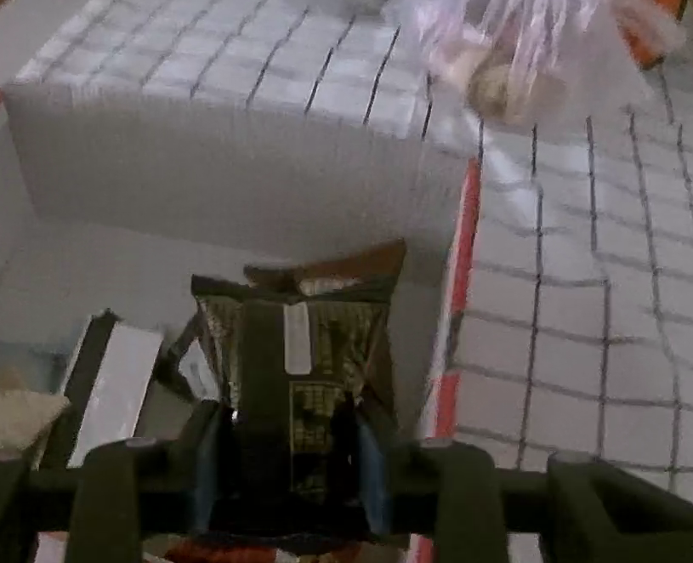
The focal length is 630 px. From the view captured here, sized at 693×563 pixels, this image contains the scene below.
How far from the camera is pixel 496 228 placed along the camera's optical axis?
16.58 inches

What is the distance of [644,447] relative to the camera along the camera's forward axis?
327 millimetres

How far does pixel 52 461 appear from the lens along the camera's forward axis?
0.900 ft

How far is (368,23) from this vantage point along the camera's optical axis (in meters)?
0.567

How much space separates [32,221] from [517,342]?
0.324 meters

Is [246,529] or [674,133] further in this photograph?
[674,133]

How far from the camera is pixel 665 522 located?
0.239 ft

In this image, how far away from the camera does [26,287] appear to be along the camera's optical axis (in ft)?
1.189

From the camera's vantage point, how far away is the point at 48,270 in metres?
0.372

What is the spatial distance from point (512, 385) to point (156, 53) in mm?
407

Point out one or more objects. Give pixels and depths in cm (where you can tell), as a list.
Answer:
- white flat carton (125, 370): 31.2 cm
- dark snack packet (295, 361)

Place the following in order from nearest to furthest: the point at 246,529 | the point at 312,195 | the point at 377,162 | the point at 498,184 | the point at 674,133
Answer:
the point at 246,529 < the point at 377,162 < the point at 312,195 < the point at 498,184 < the point at 674,133

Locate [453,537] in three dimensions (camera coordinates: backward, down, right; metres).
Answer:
(-0.070, 0.030, 0.013)

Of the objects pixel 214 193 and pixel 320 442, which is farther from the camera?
pixel 214 193

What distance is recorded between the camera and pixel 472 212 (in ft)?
0.924

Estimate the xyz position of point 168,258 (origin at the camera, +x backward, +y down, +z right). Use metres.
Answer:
(-0.384, -0.014, -0.110)

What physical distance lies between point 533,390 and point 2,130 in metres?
0.348

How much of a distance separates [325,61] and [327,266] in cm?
26.0
